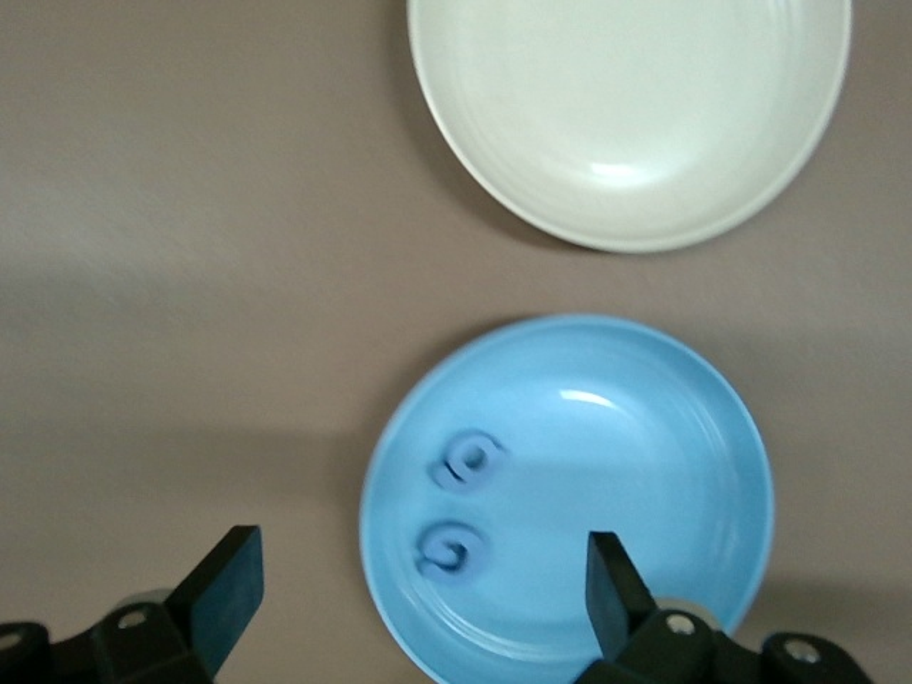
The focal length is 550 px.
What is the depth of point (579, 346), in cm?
26.2
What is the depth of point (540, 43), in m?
0.258
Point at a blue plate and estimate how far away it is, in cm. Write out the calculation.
Location: (565, 426)
Edges: (363, 559), (757, 434)
Size in pixels = sqrt((757 - 363)^2 + (559 - 434)^2) = 413 px
True size ≈ 19.3 cm
Distance from the camera = focal length * true size / size in pixels = 550 * 19.3 / 413 = 25.7 cm
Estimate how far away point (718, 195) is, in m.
0.262
